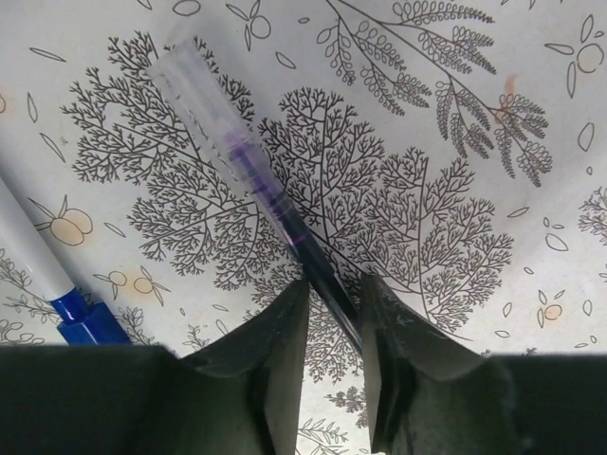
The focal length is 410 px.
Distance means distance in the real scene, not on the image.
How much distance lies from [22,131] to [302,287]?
3.81 inches

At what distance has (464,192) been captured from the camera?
13.3 cm

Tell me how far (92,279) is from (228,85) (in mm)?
86

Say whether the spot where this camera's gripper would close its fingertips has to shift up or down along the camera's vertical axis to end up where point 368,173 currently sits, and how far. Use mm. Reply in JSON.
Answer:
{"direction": "up", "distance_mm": 38}

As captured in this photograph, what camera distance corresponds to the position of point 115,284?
0.504 feet

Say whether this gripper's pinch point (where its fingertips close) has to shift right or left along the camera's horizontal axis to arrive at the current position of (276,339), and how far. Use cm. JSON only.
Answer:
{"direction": "left", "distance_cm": 1.8}

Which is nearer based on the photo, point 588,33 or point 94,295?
point 588,33

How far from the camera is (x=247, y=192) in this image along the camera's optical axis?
0.446ft

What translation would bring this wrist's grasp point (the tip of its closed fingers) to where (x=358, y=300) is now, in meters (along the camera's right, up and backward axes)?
(0.008, -0.007, -0.004)

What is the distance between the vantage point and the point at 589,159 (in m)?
0.126

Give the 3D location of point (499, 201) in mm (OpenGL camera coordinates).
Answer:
(67, 9, -134)

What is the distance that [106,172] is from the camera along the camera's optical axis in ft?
0.443

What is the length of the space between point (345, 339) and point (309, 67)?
0.334 ft

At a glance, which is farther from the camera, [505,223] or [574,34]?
[505,223]

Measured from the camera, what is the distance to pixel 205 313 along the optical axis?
0.158 metres

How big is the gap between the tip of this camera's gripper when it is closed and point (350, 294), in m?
0.008

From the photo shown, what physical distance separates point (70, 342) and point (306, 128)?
11.2cm

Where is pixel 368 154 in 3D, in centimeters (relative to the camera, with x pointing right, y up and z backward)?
(2.1, 2.3, -12.9)

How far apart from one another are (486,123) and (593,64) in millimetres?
35

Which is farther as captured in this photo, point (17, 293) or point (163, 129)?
point (17, 293)

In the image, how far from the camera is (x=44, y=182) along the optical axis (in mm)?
137

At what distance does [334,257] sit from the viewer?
0.145 m

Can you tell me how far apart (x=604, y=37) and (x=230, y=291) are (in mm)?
145

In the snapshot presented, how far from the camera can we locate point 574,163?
5.00 inches

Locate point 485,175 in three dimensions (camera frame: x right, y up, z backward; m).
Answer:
(0.060, 0.017, -0.130)
